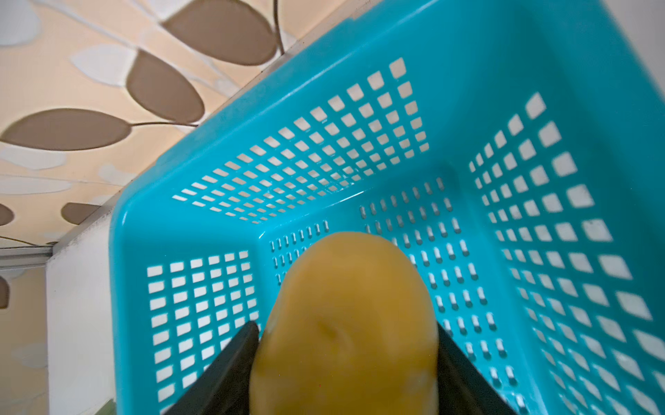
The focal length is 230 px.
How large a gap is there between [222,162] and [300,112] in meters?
0.060

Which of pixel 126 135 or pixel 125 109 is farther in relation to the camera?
pixel 126 135

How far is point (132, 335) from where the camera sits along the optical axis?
0.148 meters

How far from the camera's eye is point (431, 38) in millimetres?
93

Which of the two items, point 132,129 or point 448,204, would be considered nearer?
point 448,204

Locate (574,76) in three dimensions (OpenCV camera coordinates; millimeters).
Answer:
(68, -34, 68)

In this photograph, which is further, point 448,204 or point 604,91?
point 448,204

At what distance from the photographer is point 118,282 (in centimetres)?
15.2

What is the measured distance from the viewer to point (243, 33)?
0.239m

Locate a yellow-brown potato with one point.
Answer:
[345,287]

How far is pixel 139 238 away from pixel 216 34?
19.3cm

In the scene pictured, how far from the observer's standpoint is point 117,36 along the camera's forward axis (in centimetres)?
20.6

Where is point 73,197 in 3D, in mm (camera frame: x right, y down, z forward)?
(-439, -6, 382)

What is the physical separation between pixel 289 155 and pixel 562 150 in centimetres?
12.7

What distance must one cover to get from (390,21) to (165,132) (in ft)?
1.151

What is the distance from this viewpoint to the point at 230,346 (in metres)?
0.071

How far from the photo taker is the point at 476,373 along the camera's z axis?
0.060 m

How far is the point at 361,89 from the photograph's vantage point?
0.112m
